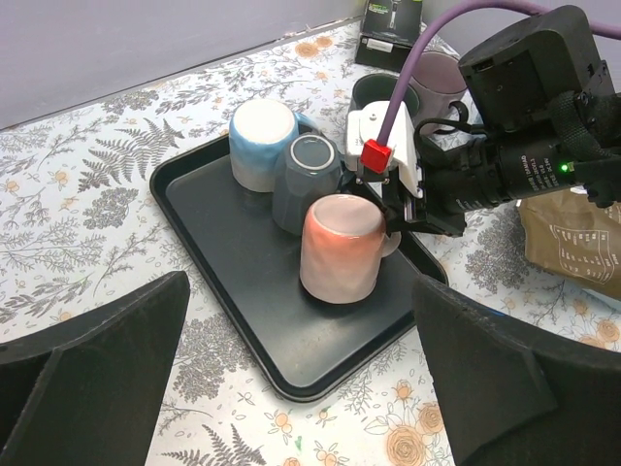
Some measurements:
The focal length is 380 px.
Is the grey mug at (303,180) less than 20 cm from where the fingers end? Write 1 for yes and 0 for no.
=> 0
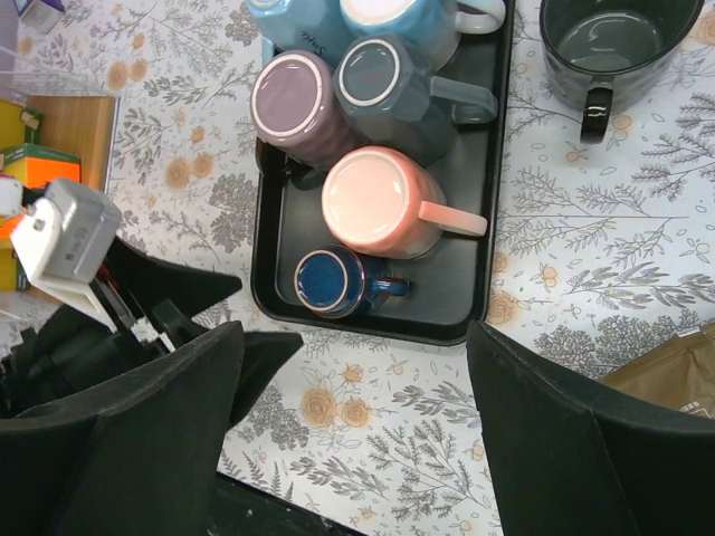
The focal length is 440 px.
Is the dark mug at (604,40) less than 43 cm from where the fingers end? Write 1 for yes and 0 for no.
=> 1
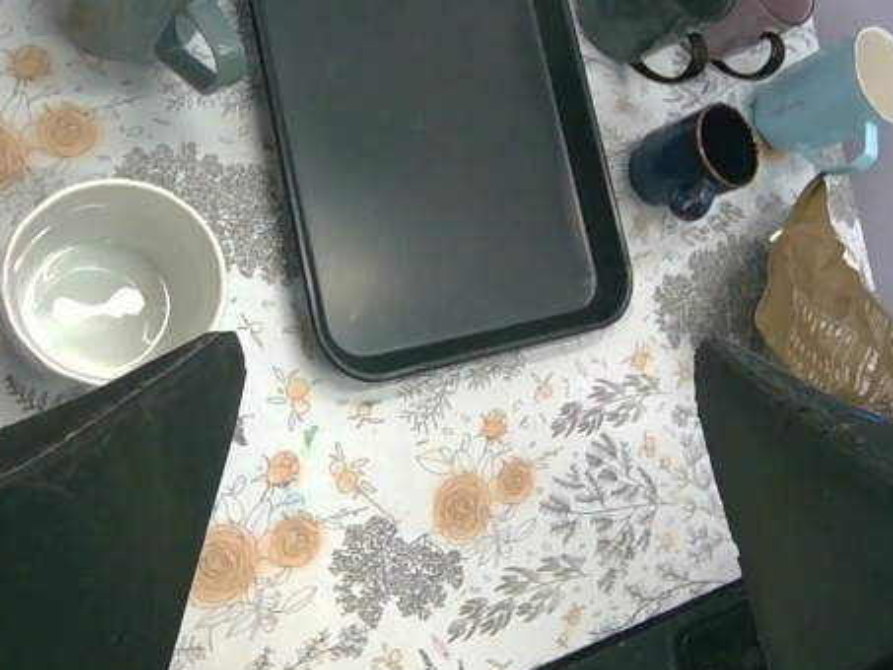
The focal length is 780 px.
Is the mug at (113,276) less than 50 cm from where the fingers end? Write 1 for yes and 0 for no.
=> 1
